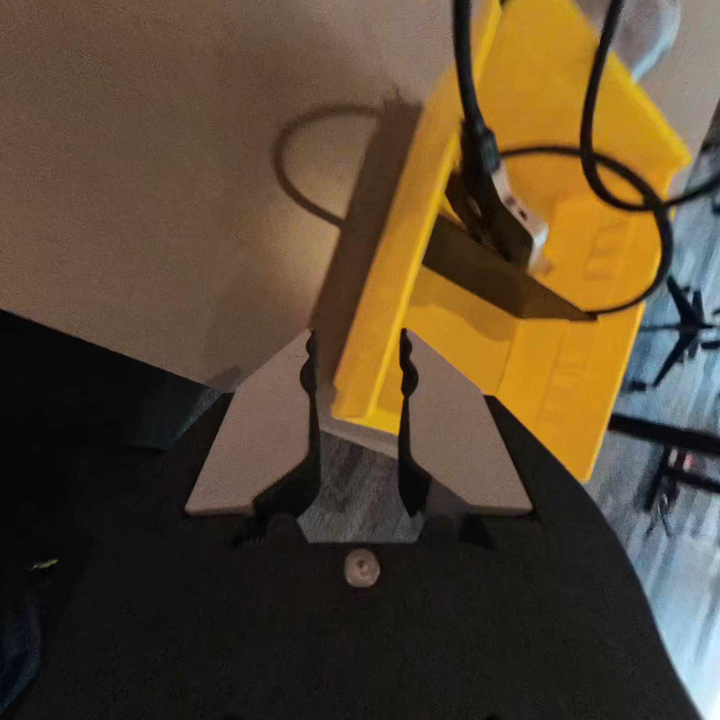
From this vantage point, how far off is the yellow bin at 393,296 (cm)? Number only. 17.9
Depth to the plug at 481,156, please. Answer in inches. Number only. 6.8
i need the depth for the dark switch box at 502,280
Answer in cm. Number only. 25.2
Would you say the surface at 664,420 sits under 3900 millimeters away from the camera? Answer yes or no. Yes
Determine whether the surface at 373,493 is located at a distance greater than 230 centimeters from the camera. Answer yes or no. No
